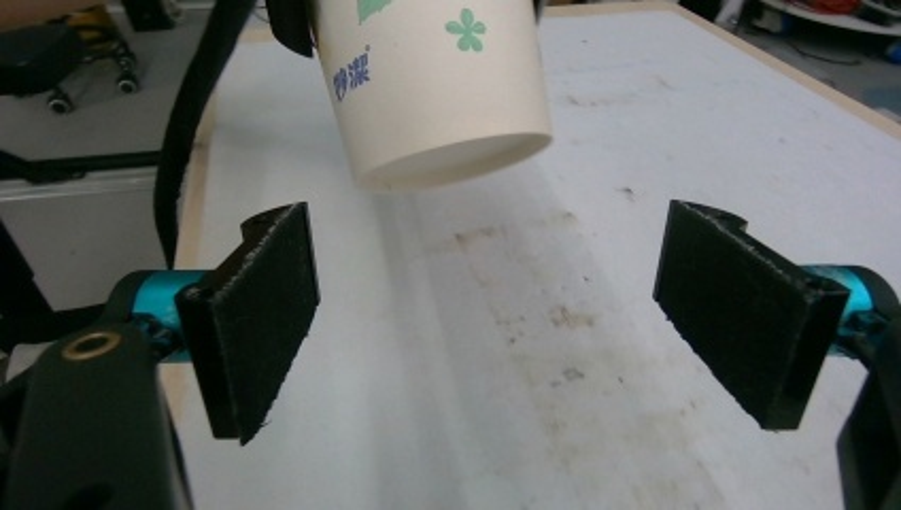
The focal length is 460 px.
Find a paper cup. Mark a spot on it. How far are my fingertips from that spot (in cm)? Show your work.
Where the fingertips would meet: at (486, 281), depth ≈ 11.2 cm
Paper cup: at (432, 62), depth ≈ 10.1 cm
Forward = object depth − fingertip depth = 10.1 − 11.2 = -1.1 cm
Right of the fingertips ≈ -1.3 cm
Down from the fingertips ≈ -4.8 cm
Distance = √(forward² + right² + down²) = √((-1.1)² + (-1.3)² + (-4.8)²) = 5.1 cm
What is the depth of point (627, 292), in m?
0.238
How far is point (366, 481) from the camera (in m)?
0.170
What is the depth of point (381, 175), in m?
0.116
